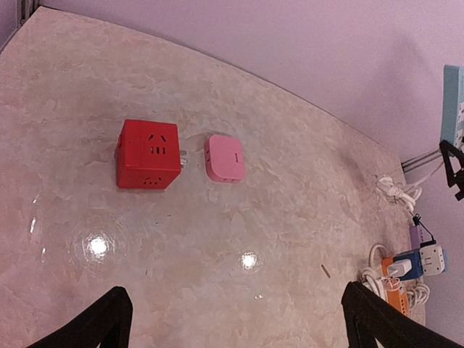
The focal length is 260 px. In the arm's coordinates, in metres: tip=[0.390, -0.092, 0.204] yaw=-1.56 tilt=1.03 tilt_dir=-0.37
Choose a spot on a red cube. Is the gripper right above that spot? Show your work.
Red cube: pixel (148, 154)
Going straight down, the gripper lands at: (139, 293)
Error right in the picture ≈ -0.018 m (measured in the arm's xy plane; from this camera angle, the point appears right of the landing spot)
Error up in the picture ≈ 0.132 m
Picture right, in the arm's axes = (cos(yaw), sin(yaw)) = (cos(-1.56), sin(-1.56)) = (0.011, -1.000)
Picture up, in the arm's axes = (-sin(yaw), cos(yaw)) = (1.000, 0.011)
Move = error right × picture right + error up × picture up = -0.018 × (0.011, -1.000) + 0.132 × (1.000, 0.011) = (0.132, 0.019) m
Goal = tip + move = (0.390, -0.092) + (0.132, 0.019) = (0.522, -0.073) m
Length of the move = √(0.132² + 0.019²) = 0.133 m
Lined up (within 0.02 m)? 0.133 ≥ 0.02, so no
